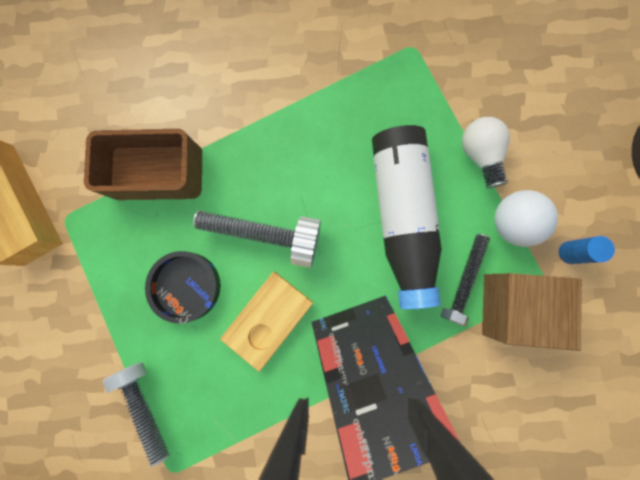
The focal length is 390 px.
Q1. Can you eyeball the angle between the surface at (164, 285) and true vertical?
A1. 90°

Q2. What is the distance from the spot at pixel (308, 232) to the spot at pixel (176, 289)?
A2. 12.3 cm

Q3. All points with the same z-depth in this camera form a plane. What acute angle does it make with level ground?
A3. 6°

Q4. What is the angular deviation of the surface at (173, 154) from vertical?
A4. 90°

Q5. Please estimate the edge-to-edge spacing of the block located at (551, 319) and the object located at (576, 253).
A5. 2.0 cm

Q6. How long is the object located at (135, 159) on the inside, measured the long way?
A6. 7.3 cm

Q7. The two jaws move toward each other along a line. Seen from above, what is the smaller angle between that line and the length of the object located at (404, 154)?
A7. 84°

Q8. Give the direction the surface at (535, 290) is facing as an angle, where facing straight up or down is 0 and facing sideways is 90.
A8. 0°

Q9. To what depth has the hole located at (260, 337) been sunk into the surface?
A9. 0.6 cm

